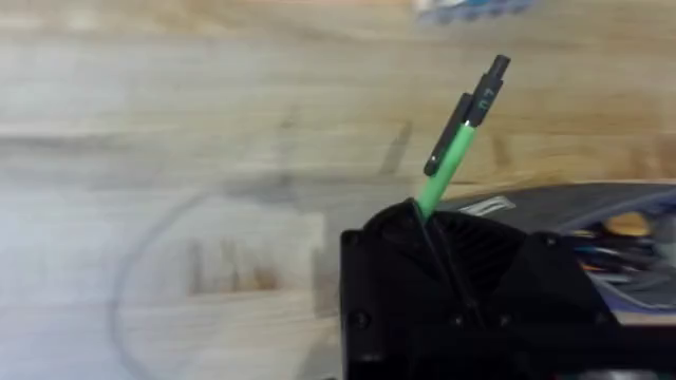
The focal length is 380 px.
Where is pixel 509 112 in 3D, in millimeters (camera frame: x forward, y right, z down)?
(379, 172, -80)

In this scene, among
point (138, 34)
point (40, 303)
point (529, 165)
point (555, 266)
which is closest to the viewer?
point (555, 266)

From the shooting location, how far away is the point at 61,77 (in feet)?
1.099

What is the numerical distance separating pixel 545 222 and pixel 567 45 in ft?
0.703

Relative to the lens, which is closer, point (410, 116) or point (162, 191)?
point (162, 191)

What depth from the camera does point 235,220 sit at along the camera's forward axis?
0.342m

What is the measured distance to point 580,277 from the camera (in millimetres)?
137

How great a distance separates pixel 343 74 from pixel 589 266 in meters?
0.282

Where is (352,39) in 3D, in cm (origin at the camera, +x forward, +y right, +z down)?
(36.7, 1.6, -14.7)

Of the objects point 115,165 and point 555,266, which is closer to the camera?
point 555,266

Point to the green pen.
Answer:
(455, 143)

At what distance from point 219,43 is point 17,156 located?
196 millimetres

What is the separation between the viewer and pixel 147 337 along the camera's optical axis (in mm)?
325

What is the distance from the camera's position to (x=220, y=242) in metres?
0.339

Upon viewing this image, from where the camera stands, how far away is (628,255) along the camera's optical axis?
1.132ft

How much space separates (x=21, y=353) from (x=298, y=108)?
0.307 meters

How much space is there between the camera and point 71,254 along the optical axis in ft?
1.064

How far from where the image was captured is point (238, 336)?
33.4 cm
